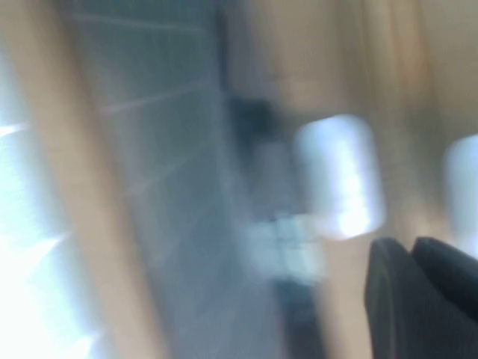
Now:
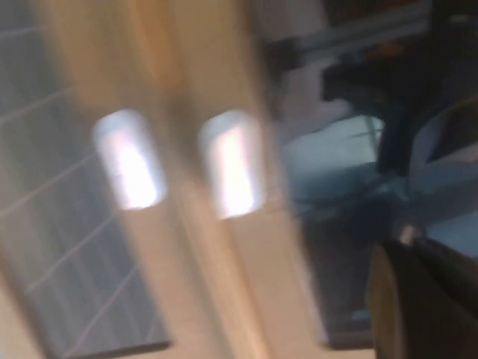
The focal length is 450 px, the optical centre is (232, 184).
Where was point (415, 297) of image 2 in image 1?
on the gripper
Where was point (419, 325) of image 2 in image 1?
on the gripper
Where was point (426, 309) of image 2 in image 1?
on the gripper
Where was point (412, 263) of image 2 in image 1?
on the gripper
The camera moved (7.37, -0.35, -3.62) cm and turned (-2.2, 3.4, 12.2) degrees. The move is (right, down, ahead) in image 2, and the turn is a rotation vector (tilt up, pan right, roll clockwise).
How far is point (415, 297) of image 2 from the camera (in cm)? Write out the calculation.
Same point in image 1: it moves with the camera, so can't triangulate
Depth by eye ≈ 8.0 cm
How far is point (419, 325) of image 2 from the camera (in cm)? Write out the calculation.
Same point in image 1: it moves with the camera, so can't triangulate
Depth by eye ≈ 6.8 cm
